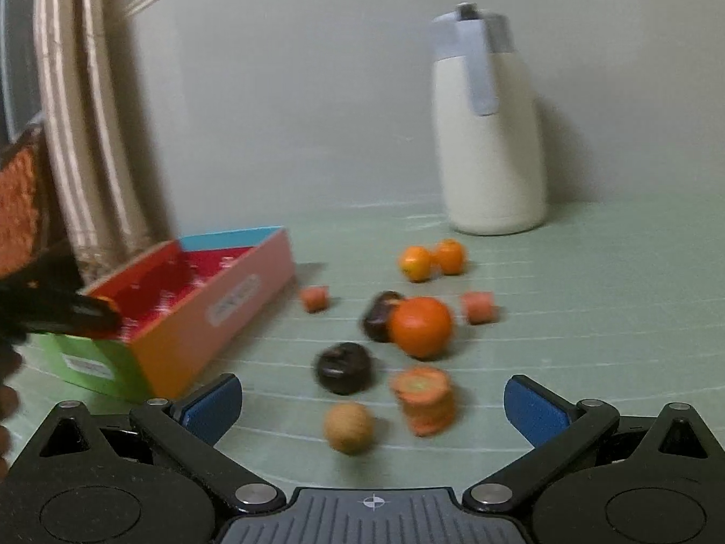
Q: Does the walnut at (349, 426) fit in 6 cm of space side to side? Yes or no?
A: Yes.
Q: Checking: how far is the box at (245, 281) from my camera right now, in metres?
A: I'd estimate 0.348 m.
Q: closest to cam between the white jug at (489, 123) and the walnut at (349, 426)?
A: The walnut is closer to the camera.
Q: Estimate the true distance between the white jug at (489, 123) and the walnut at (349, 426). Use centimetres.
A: I get 34.0 cm.
